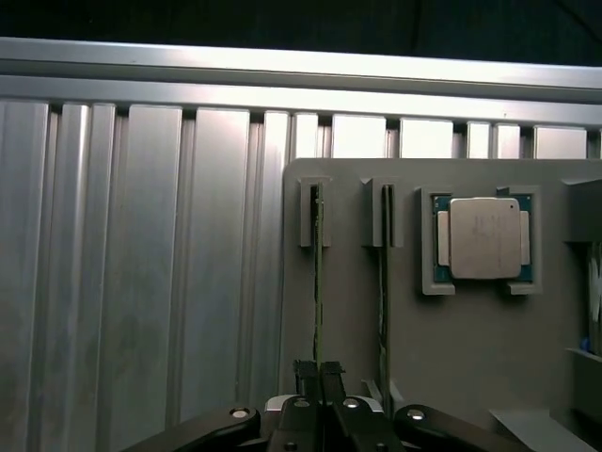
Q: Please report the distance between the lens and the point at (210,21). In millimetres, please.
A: 1069 mm
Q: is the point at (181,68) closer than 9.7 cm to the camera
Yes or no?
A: no
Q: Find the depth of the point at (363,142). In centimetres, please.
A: 21.6 cm
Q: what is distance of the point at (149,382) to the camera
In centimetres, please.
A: 21.0 cm
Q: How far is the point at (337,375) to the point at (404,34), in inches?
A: 46.6 in
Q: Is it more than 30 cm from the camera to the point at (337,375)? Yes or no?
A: no
